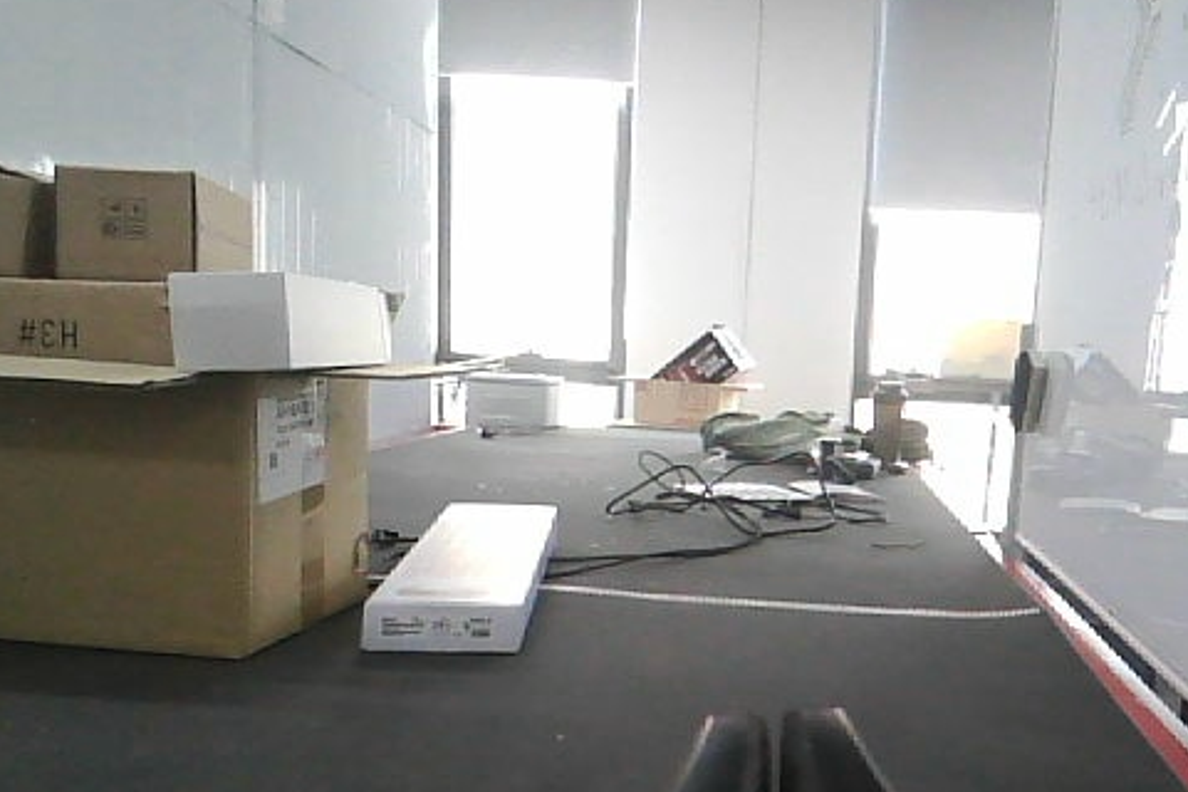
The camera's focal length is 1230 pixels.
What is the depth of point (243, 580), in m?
1.030
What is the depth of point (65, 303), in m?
1.041
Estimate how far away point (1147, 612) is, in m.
1.149
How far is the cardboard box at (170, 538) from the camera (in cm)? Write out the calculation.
True size ≈ 22.3 cm
Edge pixels: (170, 389), (170, 652)
Size in pixels = 652 - 389 = 263 px
Depth = focal length · true size / size in pixels = 1230 · 22.3 / 263 = 104.3 cm
